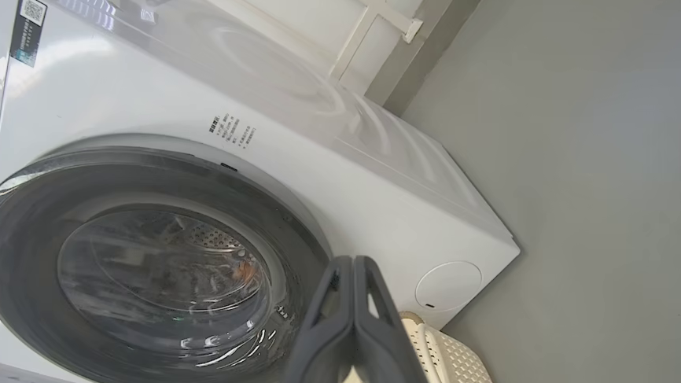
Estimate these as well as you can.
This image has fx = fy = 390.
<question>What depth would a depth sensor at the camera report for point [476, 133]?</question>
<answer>33.1 inches.</answer>
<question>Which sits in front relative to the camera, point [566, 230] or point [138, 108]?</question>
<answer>Point [138, 108].</answer>
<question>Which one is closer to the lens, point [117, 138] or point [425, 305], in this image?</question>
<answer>Point [117, 138].</answer>
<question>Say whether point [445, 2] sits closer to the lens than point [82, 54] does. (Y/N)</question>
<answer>N.</answer>
